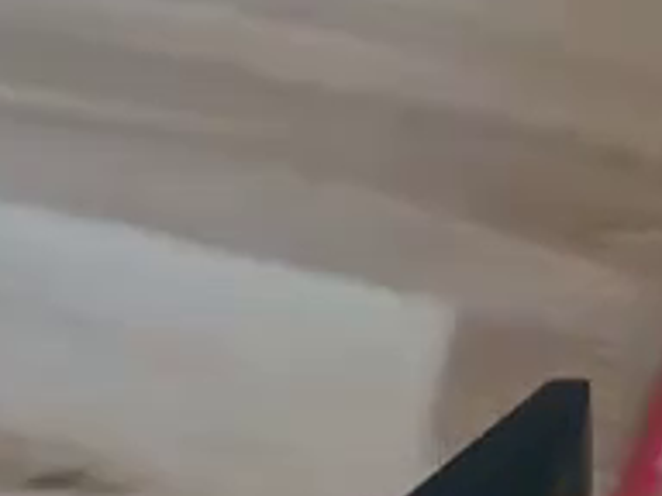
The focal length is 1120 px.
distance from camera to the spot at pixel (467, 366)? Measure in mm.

213 millimeters.

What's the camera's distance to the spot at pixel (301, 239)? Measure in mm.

217 millimeters.

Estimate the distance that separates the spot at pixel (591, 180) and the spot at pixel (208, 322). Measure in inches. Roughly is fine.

3 inches.

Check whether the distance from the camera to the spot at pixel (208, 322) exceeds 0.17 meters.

Yes.

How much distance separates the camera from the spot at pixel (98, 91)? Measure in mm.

222 millimeters.

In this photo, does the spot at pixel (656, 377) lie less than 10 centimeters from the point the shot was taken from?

No.

